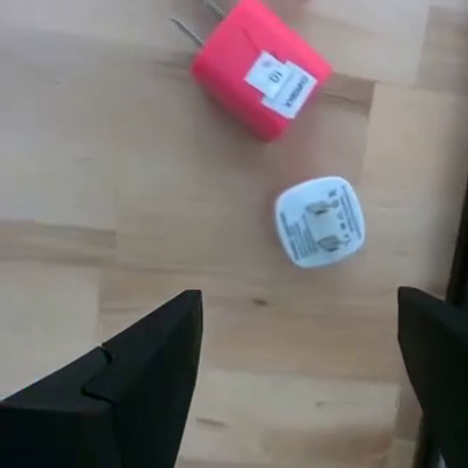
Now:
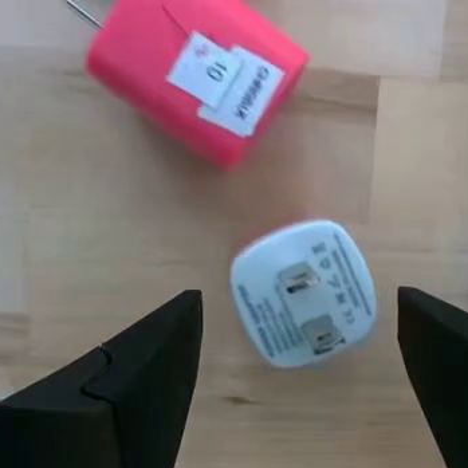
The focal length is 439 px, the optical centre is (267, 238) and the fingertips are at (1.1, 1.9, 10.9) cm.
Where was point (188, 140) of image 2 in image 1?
[251, 119]
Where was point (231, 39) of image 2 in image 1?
[286, 56]
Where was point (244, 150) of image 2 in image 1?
[287, 128]
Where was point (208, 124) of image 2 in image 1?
[267, 109]
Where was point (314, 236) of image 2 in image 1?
[330, 185]
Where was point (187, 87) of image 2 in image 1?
[256, 85]
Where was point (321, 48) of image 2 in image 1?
[337, 60]
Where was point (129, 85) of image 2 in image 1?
[218, 82]
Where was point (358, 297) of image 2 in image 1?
[353, 226]
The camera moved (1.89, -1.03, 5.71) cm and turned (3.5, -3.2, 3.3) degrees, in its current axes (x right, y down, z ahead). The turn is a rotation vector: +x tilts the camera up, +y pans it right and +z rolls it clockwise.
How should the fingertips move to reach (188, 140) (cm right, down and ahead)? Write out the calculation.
Match in image 1: (251, 119)
Lens distortion: small
With the camera's turn undone = (251, 119) rotated by (-3.5, 3.2, -3.3) degrees = (270, 148)
Shift in x = 270 - 188 = 82 px
Pixels from centre = 270 - 267 = 3 px
Depth = (focal length × move right - pixels from centre × move ahead) / shift = (439 × 1.89 - 3 × 5.71) / 82 = (829.71 - 17.13) / 82 = 812.58 / 82 = 9.9 cm
Right of the camera = (x - centre x) × depth / focal length = (188 - 267) × 9.9 / 439 = -1.8 cm
Down from the camera = (y - centre y) × depth / focal length = (140 - 238) × 9.9 / 439 = -2.2 cm
Offset = (right, down, depth) - fingertips = (-1.8, -2.2, 9.9) - (1.1, 1.9, 10.9) = (-2.9, -4.1, -1.0) cm
Between the fingers? no
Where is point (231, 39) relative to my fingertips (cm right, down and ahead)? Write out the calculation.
Match in image 1: (286, 56)
Lens distortion: small
With the camera's turn undone = (286, 56) rotated by (-3.5, 3.2, -3.3) degrees = (300, 85)
Shift in x = 300 - 231 = 69 px
Pixels from centre = 300 - 267 = 33 px
Depth = (focal length × move right - pixels from centre × move ahead) / shift = (439 × 1.89 - 33 × 5.71) / 69 = (829.71 - 188.43) / 69 = 641.28 / 69 = 9.3 cm
Right of the camera = (x - centre x) × depth / focal length = (231 - 267) × 9.3 / 439 = -0.8 cm
Down from the camera = (y - centre y) × depth / focal length = (39 - 238) × 9.3 / 439 = -4.2 cm
Offset = (right, down, depth) - fingertips = (-0.8, -4.2, 9.3) - (1.1, 1.9, 10.9) = (-1.9, -6.1, -1.6) cm
Between the fingers? no
